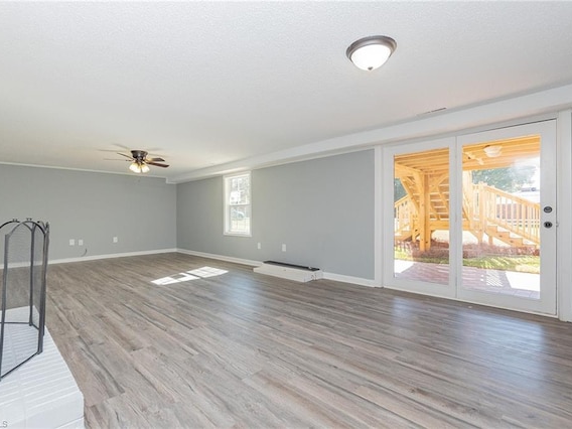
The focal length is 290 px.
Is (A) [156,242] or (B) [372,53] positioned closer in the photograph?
(B) [372,53]

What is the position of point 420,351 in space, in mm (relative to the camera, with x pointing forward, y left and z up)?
(2225, -1038, -1062)

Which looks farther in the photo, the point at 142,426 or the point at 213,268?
the point at 213,268

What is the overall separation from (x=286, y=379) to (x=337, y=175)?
3.36 metres

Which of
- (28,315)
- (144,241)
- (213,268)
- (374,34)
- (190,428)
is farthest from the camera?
(144,241)

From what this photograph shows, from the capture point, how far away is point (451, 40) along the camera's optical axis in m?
1.89

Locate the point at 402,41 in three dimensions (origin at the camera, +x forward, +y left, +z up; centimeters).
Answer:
(190, -77, 114)

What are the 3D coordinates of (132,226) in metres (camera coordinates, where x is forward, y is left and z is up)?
(7.55, 4.02, -0.30)

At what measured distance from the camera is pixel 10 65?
2133 millimetres

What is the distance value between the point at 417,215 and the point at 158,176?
677cm

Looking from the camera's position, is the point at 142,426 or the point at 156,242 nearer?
the point at 142,426

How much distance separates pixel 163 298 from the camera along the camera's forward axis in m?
3.67

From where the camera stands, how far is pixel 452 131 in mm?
3489

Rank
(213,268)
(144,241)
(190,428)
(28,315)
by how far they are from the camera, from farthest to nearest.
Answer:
(144,241) → (213,268) → (28,315) → (190,428)

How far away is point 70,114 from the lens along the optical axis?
3135 mm

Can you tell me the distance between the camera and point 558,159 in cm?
290

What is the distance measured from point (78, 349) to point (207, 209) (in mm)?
5166

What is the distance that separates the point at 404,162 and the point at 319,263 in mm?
2091

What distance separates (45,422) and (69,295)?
3.08 meters

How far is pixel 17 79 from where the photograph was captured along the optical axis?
233cm

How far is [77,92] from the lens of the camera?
8.49ft

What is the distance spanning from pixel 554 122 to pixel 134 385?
4326 mm

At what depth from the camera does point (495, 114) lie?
2.98m
